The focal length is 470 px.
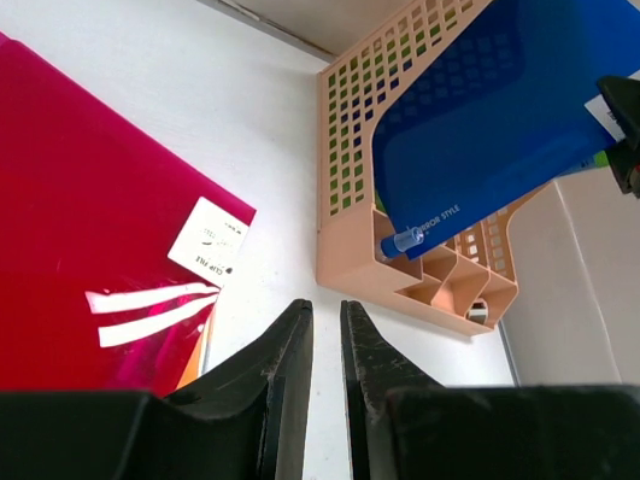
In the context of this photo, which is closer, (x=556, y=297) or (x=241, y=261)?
(x=241, y=261)

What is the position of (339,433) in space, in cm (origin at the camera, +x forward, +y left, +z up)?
(48.0, -2.0, -20.0)

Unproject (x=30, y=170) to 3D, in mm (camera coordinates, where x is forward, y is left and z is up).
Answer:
(349, 208, 50)

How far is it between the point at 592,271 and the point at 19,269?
79.2 cm

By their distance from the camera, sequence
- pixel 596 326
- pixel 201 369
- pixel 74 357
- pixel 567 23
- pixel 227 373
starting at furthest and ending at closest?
pixel 596 326 > pixel 567 23 > pixel 201 369 > pixel 74 357 > pixel 227 373

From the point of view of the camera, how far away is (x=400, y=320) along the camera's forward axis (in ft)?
2.020

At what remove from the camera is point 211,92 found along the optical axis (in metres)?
0.525

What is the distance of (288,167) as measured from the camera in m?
0.568

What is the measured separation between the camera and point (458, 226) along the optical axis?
18.23 inches

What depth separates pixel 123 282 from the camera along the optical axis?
361 mm

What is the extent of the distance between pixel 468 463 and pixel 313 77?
68.4 centimetres

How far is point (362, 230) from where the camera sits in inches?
20.34

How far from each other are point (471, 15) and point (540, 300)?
534 millimetres

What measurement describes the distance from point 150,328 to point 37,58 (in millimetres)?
231

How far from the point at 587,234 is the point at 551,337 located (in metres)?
0.189

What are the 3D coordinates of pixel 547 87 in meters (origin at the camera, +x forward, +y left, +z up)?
(0.457, -0.225, 0.151)

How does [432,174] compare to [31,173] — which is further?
[432,174]

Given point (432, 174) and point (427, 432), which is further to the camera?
point (432, 174)

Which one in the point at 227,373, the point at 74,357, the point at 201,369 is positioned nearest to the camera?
the point at 227,373

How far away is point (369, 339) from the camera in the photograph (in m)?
0.105

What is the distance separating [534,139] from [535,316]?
486mm

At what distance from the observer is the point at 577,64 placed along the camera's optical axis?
1.457 feet

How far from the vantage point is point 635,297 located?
28.12 inches
